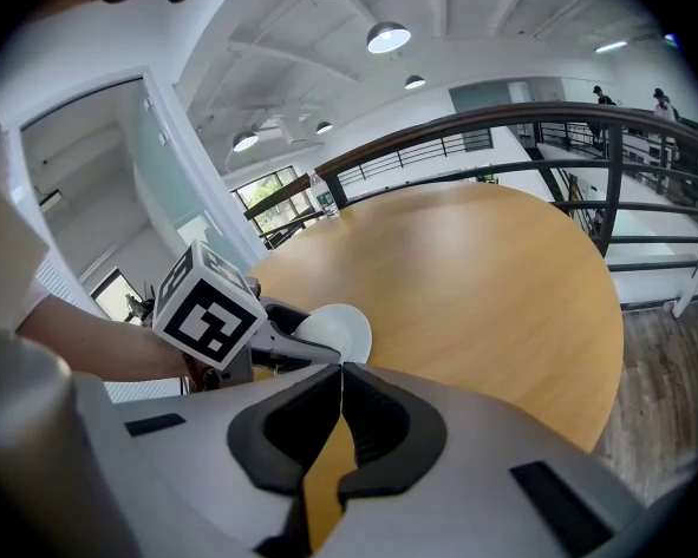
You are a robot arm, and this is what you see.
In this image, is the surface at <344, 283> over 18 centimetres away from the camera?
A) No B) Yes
B)
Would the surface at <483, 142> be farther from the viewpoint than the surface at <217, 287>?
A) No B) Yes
B)
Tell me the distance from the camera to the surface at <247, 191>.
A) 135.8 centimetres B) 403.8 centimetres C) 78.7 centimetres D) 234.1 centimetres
B)
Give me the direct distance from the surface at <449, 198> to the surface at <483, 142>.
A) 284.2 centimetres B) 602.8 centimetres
B)
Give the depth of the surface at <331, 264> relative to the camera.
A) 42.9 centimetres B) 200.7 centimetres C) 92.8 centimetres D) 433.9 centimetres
A)
